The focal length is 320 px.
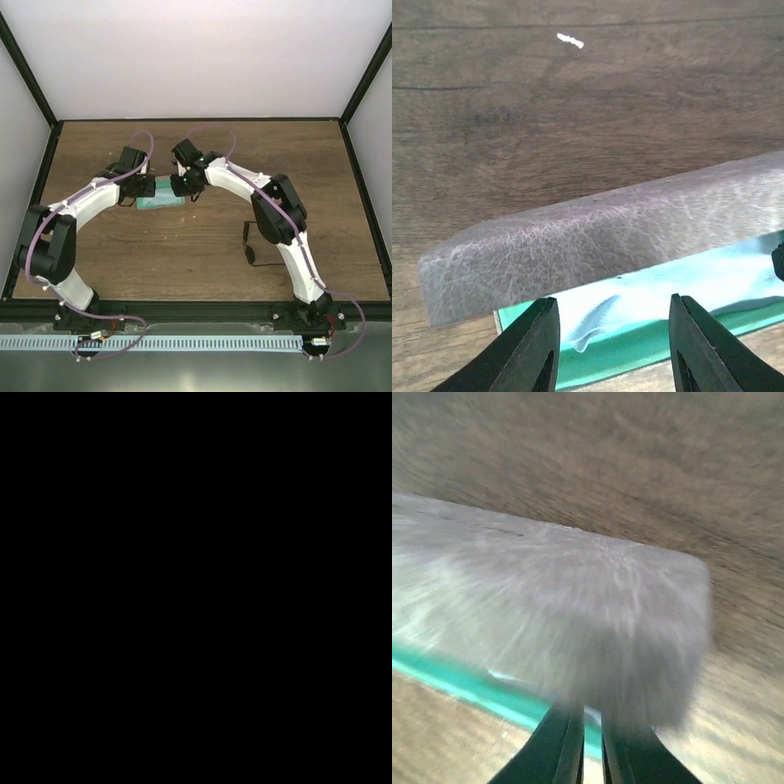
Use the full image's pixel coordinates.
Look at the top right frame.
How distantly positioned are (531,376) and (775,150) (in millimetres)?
170

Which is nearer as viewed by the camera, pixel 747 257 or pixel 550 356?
pixel 550 356

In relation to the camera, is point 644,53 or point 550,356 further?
point 644,53

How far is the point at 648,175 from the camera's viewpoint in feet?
0.553

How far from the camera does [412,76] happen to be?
0.545 feet

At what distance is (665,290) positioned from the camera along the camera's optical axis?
15.7 cm

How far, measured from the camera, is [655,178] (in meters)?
0.169

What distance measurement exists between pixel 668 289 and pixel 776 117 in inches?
4.57

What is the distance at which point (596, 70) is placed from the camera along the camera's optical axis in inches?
6.76

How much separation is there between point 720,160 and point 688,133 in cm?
2.3

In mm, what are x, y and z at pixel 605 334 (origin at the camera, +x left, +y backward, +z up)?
(-9, -155, -68)

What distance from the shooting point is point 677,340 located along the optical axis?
8.5cm

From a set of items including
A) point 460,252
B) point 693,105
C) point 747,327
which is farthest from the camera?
point 693,105

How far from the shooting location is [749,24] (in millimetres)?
179

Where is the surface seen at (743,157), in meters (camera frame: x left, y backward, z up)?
(-0.086, -0.171, 0.022)

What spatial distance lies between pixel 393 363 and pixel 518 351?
4.97 inches

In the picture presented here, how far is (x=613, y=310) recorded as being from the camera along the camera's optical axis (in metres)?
0.152

